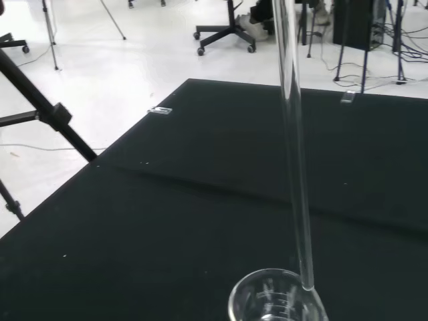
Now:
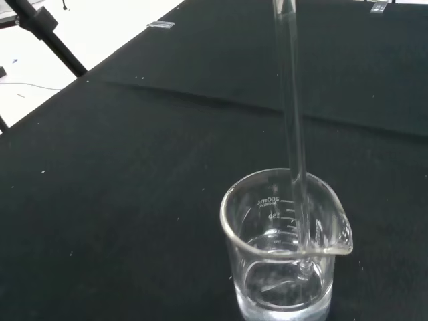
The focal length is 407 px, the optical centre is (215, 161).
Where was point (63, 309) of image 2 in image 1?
out of view
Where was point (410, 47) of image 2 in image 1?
[377, 137]
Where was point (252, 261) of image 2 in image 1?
out of view
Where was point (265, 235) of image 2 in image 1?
[263, 318]
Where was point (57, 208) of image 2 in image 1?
[79, 292]
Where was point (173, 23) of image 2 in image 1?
[171, 109]
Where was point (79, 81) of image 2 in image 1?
[91, 167]
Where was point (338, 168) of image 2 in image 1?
[320, 252]
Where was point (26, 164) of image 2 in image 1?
[47, 249]
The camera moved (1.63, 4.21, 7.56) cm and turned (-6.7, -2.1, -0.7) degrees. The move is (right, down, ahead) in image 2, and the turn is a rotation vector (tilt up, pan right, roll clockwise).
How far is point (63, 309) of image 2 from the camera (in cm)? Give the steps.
Match in image 1: out of view, so can't triangulate
Depth ≈ 30.7 cm
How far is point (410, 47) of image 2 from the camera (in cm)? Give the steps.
Match in image 1: (377, 137)
Lens distortion: small
With the camera's turn undone = (377, 137) rotated by (6.7, 2.1, 0.7) degrees = (398, 90)
Disparity in y = 90 - 47 = 43 px
Pixels from centre = 90 - 161 = -71 px
Depth = (focal length · move down - pixels from centre · move ahead) / disparity = (407 · 4.21 - (-71) · 7.56) / 43 = (1713.47 - (-536.76)) / 43 = 2250.23 / 43 = 52.3 cm
